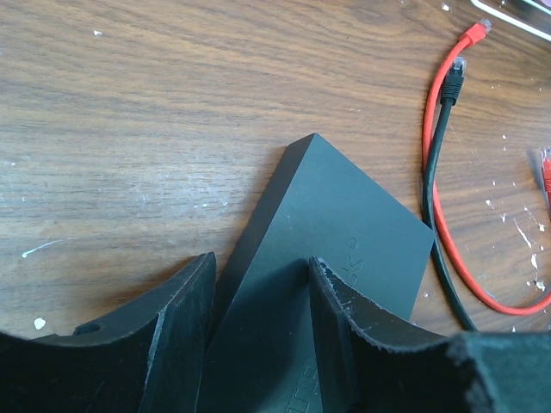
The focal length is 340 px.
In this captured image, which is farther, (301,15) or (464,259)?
(464,259)

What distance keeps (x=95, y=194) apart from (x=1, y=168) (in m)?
0.031

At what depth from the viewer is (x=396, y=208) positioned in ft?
0.568

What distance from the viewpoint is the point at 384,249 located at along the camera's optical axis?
168mm

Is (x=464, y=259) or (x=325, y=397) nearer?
(x=325, y=397)

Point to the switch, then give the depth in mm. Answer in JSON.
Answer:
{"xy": [344, 231], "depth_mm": 156}

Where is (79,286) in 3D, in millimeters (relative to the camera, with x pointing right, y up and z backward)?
(-78, -30, -128)

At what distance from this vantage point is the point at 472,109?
272 millimetres

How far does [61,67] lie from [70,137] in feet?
0.092

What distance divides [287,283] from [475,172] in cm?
20.7

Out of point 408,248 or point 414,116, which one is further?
point 414,116

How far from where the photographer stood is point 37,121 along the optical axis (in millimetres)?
126

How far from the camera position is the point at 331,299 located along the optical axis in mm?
95

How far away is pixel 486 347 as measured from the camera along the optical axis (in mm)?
32

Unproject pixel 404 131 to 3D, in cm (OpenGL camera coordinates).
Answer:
(8.4, 5.3, -22.8)

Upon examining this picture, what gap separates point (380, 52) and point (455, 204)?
0.123 meters

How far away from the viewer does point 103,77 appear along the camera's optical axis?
0.455 ft

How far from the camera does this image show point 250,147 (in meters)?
0.169
